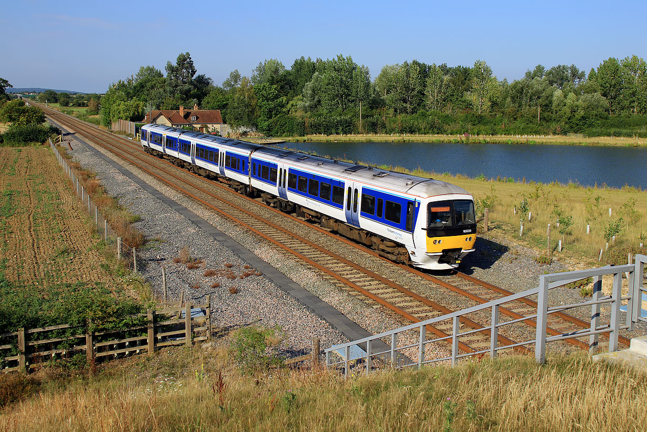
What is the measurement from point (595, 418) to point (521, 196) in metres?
29.3

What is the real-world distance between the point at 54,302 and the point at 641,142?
8771 centimetres

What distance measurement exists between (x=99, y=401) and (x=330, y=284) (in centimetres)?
822

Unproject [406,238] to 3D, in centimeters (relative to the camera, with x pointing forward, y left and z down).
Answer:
(1536, -246, 68)

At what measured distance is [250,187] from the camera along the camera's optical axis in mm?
27562

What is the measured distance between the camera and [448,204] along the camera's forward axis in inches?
589

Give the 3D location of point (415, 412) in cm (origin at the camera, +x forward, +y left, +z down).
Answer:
(561, -100, 214)

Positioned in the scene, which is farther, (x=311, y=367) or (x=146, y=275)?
(x=146, y=275)

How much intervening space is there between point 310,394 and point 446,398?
6.05ft

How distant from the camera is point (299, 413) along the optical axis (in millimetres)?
6000

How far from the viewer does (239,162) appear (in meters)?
28.2

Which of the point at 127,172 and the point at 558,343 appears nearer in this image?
the point at 558,343

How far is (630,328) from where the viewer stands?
6367 mm

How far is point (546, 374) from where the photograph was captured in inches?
234

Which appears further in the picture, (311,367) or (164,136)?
(164,136)

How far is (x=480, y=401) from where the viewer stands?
18.7 ft

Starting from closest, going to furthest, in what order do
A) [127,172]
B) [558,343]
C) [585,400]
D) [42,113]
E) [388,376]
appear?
[585,400]
[388,376]
[558,343]
[127,172]
[42,113]

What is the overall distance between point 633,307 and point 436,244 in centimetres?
844

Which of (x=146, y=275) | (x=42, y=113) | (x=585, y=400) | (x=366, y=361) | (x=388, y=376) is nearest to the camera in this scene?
(x=585, y=400)

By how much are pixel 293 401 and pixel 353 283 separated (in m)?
8.48

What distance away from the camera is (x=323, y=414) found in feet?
19.0

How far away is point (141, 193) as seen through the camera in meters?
29.2

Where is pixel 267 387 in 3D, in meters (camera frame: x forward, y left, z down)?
(7.63, 0.83, 2.53)
